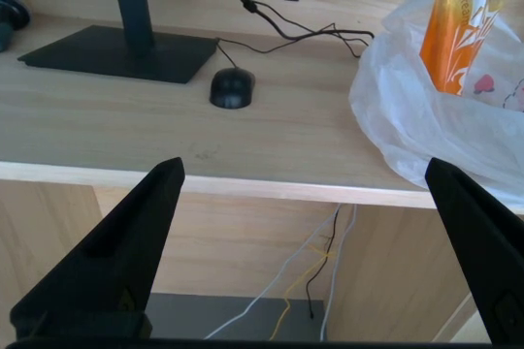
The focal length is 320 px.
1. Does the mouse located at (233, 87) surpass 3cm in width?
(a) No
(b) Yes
b
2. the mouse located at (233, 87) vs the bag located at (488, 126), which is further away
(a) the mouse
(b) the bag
a
